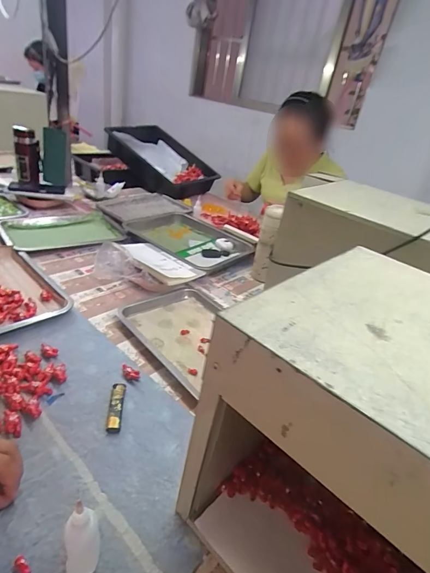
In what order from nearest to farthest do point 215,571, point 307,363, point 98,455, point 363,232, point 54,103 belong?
1. point 307,363
2. point 215,571
3. point 98,455
4. point 363,232
5. point 54,103

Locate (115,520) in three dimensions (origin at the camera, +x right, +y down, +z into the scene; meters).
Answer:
(-0.110, 0.260, 0.368)

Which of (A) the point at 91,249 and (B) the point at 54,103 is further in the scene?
(B) the point at 54,103

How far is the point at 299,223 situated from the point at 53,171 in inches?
39.61

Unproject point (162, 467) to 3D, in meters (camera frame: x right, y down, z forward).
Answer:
(-0.067, 0.234, 0.429)

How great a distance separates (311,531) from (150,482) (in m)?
0.195

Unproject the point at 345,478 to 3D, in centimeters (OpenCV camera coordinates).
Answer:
(8.3, 12.1, 21.0)

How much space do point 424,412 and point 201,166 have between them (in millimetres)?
1506

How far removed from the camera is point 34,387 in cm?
48.9

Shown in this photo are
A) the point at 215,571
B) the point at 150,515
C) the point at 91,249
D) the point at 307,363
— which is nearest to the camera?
the point at 307,363

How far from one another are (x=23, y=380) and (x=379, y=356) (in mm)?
491

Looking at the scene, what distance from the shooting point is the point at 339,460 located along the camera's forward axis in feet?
0.689

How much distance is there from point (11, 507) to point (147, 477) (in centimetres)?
14.7

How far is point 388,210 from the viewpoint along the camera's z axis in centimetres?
71.3

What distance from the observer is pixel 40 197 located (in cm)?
107.8

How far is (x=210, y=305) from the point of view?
0.748m

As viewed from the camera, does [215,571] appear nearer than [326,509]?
Yes

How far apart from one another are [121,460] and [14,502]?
118 mm

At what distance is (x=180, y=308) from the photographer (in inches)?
29.22

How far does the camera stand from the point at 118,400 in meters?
0.491

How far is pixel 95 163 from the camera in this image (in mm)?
1639

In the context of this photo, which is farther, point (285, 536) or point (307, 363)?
point (285, 536)

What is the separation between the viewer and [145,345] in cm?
59.6
